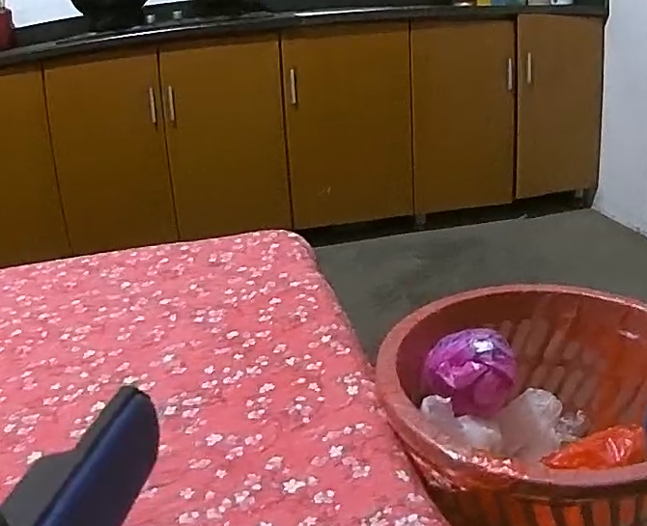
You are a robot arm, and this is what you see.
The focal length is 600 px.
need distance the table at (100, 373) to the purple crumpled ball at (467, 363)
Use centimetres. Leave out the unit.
29.3
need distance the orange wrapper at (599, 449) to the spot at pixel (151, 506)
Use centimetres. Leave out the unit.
32.3
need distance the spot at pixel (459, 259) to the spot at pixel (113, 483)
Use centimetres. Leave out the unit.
178.4
